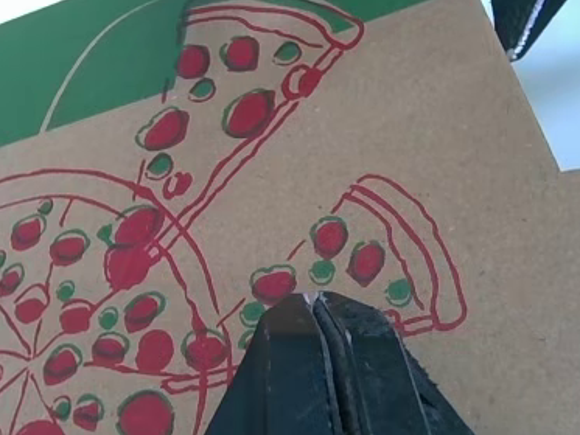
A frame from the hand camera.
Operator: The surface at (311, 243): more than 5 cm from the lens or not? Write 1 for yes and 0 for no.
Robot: 1
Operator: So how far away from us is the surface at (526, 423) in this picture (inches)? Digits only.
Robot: 3.5
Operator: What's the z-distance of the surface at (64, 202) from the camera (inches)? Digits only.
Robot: 5.3
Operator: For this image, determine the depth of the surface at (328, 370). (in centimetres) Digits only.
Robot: 7.7
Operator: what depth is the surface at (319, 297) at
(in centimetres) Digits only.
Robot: 9.7
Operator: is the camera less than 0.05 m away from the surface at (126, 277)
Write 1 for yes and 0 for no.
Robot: 0
